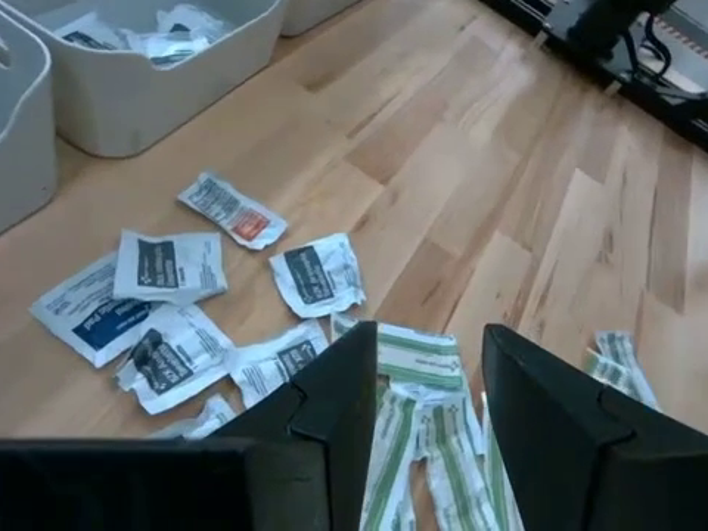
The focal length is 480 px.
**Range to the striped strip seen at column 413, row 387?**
27.2 cm

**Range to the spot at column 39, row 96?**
21.8 cm

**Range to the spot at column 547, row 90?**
52.1 cm

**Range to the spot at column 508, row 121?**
46.0 cm

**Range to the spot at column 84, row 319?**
24.0 cm

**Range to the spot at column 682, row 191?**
49.3 cm

